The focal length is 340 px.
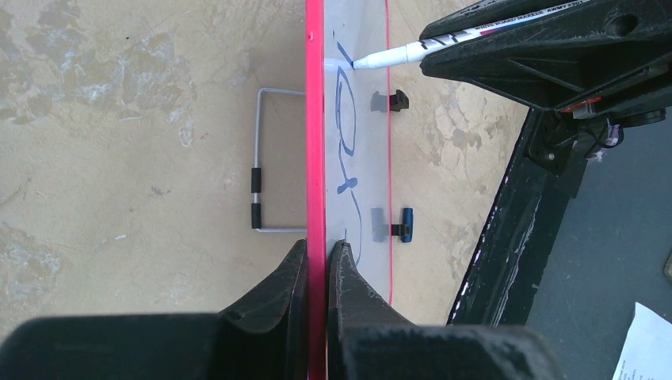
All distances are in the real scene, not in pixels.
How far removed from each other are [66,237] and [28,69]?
0.153 m

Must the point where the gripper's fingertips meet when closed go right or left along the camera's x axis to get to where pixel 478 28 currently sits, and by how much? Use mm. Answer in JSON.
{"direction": "right", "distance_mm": 70}

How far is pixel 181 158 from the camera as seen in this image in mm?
337

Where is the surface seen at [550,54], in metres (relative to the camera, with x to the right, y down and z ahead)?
(0.097, -0.065, 0.157)

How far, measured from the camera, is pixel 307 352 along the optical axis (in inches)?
3.74

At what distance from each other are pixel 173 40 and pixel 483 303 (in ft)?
1.550

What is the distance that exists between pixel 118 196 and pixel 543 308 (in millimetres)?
538

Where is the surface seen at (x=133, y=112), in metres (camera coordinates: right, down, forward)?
(-0.200, -0.077, 0.325)

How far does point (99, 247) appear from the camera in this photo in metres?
0.312

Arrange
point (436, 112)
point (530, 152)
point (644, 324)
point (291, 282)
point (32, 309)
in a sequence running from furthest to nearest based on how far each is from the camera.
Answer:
point (644, 324) → point (530, 152) → point (436, 112) → point (32, 309) → point (291, 282)

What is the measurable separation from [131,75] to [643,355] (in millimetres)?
800

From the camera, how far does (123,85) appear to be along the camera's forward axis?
12.71 inches

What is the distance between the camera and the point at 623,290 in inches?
20.62

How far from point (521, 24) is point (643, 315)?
624mm

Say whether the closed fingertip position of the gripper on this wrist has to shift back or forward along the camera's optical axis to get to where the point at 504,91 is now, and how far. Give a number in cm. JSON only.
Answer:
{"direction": "forward", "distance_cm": 3.6}

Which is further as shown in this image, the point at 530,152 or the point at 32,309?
the point at 530,152

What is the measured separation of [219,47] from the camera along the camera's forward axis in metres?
0.352

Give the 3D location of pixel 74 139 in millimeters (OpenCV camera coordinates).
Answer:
(-245, -49, 309)

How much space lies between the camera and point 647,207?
1.800 ft

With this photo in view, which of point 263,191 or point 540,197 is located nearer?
point 263,191

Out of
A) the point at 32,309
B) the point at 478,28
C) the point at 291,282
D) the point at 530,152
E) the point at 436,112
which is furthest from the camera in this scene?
the point at 530,152

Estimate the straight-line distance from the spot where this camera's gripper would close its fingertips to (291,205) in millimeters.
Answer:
227

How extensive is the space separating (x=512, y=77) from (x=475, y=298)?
0.334 meters

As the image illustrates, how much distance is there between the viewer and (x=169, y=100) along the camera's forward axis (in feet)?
1.101

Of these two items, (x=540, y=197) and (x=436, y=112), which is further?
(x=540, y=197)

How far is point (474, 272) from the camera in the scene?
17.32 inches

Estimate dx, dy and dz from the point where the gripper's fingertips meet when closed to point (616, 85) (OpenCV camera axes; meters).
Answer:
(0.136, -0.074, 0.008)
